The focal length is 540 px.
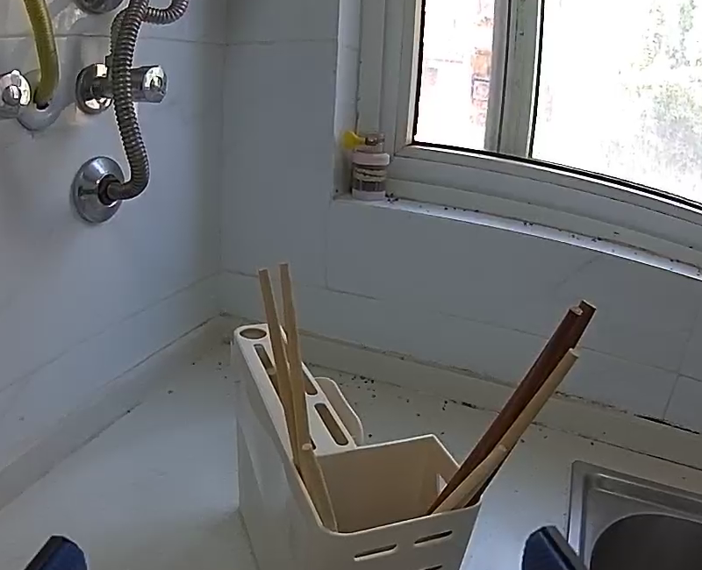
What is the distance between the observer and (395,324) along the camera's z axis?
64.9cm

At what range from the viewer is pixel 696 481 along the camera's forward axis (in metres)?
0.508

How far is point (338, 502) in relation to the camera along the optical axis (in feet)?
0.839

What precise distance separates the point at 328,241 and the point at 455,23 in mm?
327

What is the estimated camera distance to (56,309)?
446 millimetres

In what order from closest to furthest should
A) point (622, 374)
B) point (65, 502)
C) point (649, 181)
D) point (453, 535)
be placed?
point (453, 535), point (65, 502), point (622, 374), point (649, 181)

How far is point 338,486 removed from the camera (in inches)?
9.99

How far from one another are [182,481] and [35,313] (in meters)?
0.207

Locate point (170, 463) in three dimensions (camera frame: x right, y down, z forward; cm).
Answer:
(-17.2, 16.7, 47.4)

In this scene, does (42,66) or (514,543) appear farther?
(514,543)

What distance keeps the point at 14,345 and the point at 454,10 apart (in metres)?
0.617

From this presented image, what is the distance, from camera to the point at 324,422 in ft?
0.931

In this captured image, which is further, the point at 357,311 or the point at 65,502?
the point at 357,311

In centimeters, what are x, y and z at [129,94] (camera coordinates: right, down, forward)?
(-16.8, -15.8, 38.3)

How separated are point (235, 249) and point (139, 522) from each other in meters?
0.390

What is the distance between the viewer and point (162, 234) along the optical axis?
583mm

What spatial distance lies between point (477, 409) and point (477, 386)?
0.028 m

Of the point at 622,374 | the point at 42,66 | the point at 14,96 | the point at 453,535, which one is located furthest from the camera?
the point at 622,374

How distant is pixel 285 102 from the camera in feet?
2.021

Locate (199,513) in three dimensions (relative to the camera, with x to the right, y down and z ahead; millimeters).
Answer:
(-128, 191, 414)

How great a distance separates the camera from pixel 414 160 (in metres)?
0.656

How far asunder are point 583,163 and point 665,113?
0.441 ft

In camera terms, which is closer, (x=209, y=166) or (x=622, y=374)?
(x=622, y=374)
